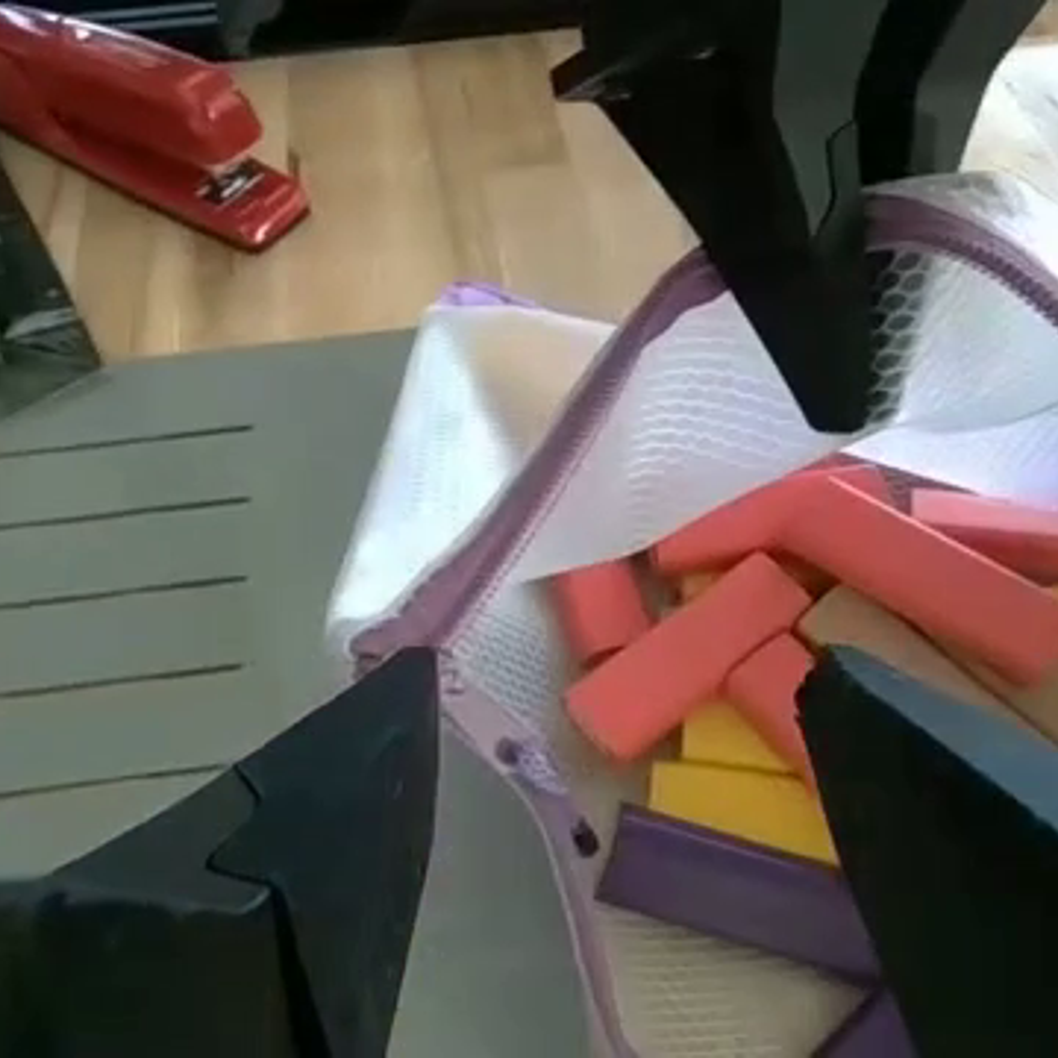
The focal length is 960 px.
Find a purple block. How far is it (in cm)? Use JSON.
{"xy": [700, 880], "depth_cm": 24.2}
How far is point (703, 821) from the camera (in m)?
0.253
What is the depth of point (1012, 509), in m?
0.297
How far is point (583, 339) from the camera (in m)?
0.281
